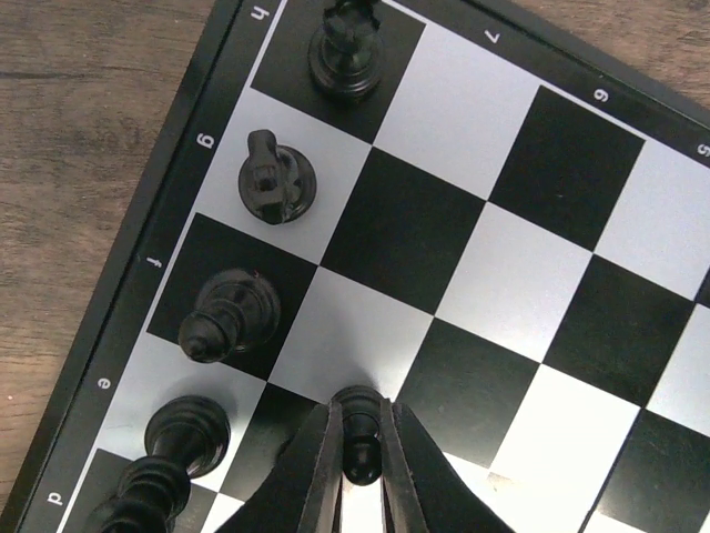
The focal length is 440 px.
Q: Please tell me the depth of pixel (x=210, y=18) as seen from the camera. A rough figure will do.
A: 10 centimetres.
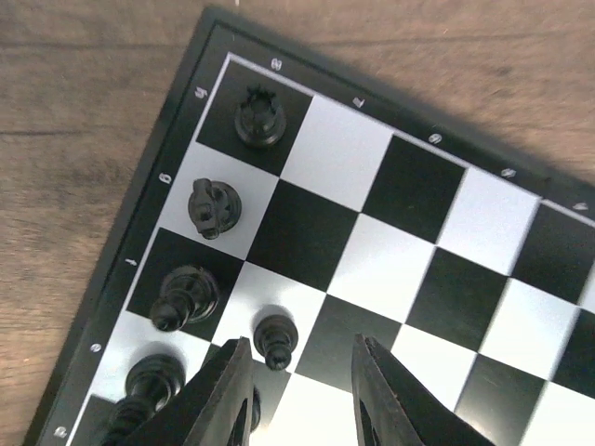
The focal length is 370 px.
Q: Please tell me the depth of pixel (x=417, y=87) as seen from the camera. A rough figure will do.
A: 15 centimetres.
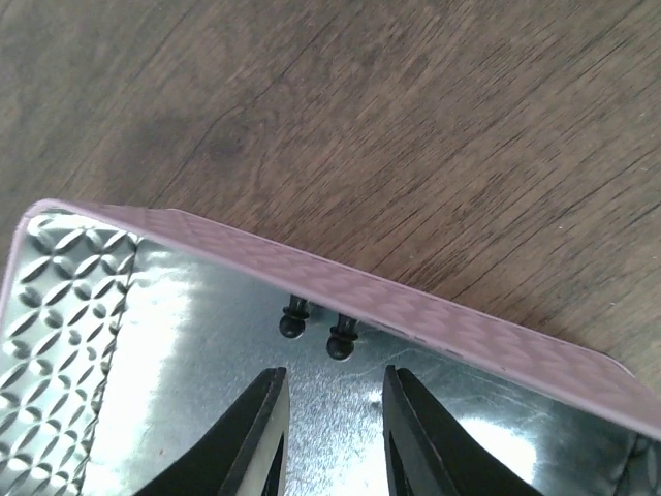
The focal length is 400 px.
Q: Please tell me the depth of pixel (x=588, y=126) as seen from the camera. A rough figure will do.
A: 11 centimetres.
